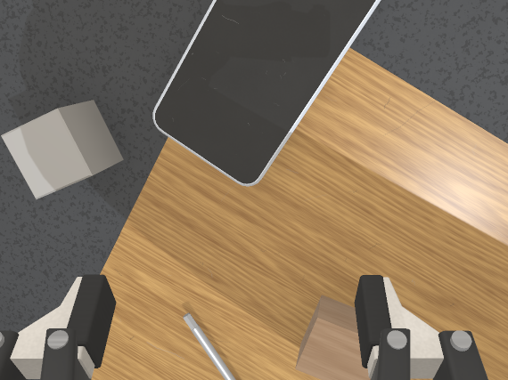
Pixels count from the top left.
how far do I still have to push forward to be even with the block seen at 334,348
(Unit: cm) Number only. 6.7
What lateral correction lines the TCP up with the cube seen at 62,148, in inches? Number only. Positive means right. -4.2
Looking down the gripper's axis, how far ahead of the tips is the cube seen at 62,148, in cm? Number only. 13.7
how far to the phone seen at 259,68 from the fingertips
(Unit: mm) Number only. 173
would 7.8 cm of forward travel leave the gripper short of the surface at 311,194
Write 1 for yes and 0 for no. 1
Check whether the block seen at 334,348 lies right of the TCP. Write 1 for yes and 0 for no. 1
